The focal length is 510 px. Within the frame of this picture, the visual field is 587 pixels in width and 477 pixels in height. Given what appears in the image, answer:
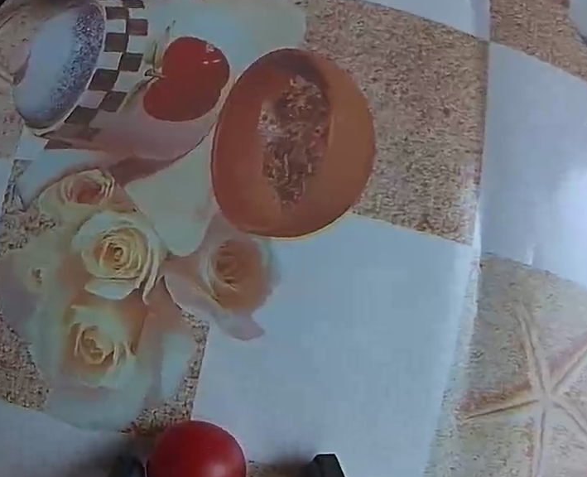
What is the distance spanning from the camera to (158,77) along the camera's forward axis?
132mm

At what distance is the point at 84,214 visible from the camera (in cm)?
12.5

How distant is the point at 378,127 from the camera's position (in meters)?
0.134

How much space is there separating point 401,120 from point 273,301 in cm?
6.0

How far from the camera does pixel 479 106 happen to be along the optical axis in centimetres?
13.8

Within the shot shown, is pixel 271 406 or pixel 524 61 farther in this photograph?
pixel 524 61

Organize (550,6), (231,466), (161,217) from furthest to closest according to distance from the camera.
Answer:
1. (550,6)
2. (161,217)
3. (231,466)

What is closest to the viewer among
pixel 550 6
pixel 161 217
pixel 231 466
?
pixel 231 466

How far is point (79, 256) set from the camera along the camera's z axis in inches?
4.83

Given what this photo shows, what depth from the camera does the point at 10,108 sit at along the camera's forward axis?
0.421 ft

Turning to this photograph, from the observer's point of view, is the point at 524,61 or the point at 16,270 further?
the point at 524,61

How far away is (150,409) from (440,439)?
76mm

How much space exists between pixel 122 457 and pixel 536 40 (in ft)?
0.572

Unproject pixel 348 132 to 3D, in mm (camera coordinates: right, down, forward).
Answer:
(15, -28, 133)

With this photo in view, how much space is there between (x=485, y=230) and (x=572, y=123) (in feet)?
0.166

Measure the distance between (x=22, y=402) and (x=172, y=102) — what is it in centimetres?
9.0

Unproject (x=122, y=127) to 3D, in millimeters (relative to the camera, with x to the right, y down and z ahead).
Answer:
(-44, -31, 129)

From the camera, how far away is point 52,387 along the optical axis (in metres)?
0.117

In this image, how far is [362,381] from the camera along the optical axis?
12.4cm

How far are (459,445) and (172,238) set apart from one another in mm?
93

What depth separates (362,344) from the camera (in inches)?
4.93

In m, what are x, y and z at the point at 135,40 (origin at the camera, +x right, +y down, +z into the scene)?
(-0.042, -0.058, 0.134)

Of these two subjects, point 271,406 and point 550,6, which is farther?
point 550,6
